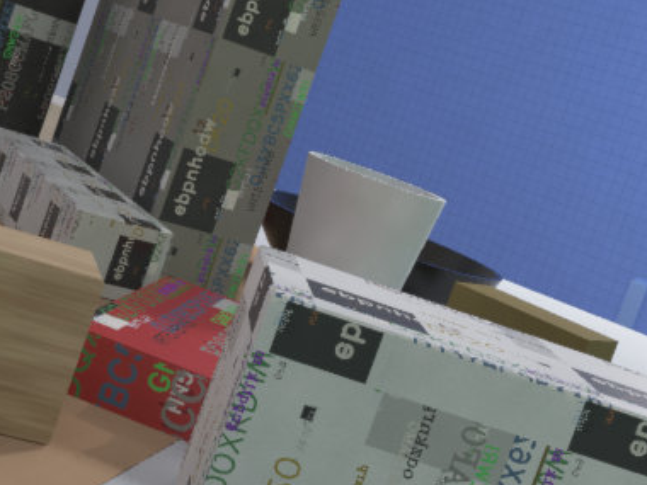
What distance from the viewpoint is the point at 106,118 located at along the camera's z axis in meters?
0.672

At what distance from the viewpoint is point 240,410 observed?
280 millimetres

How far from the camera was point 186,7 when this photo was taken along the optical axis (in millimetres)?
608

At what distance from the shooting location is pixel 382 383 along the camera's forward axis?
0.926ft

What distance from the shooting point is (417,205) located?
0.570 meters

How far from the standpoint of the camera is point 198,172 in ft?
1.896

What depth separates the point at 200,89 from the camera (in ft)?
1.858
